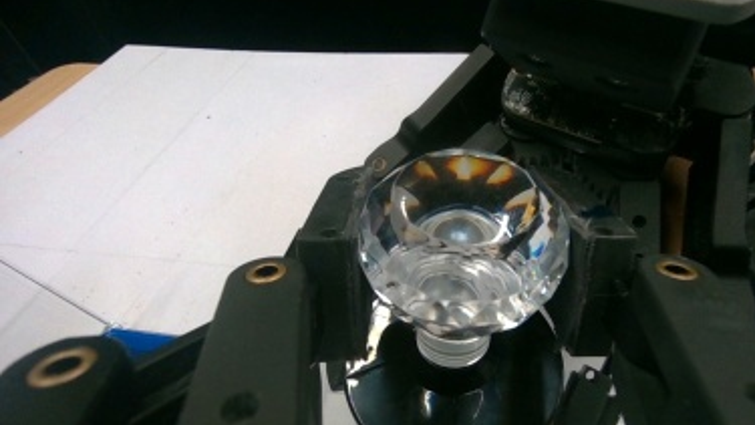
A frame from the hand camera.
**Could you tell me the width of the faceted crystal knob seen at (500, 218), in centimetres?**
About 3.6 centimetres.

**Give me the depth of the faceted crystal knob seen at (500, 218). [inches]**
About 3.2 inches.

